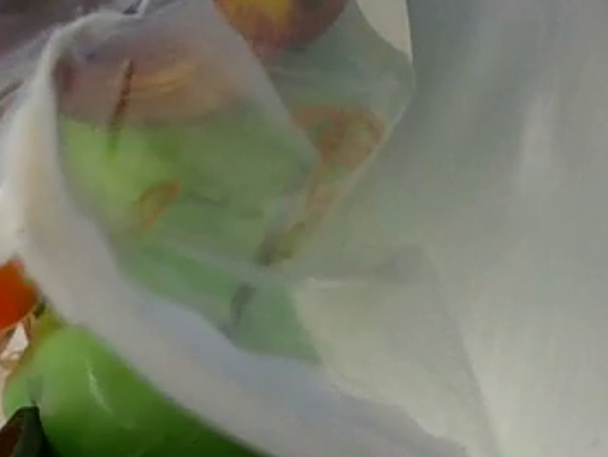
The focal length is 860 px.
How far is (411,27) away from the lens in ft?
0.700

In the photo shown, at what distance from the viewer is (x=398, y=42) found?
206 millimetres

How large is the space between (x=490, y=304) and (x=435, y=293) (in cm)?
1.4

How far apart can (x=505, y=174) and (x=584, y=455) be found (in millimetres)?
67

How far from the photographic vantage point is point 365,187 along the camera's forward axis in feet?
0.740

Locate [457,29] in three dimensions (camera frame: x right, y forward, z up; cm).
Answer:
(3.4, 20.6, 4.5)

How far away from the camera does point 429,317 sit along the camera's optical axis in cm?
21.9

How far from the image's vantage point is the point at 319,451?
4.65 inches

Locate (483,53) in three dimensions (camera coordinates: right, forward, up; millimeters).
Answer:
(40, 204, 39)

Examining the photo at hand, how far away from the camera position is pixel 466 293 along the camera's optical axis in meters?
0.213

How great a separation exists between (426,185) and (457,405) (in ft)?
0.179

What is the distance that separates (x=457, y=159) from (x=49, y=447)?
127mm

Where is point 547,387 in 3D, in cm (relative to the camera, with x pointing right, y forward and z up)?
(5.6, 20.4, -3.7)

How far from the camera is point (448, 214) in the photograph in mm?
213

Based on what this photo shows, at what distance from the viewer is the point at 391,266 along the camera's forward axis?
0.223 metres

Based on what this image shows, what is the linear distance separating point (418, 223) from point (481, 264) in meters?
0.019

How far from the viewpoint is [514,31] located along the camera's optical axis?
0.199 metres
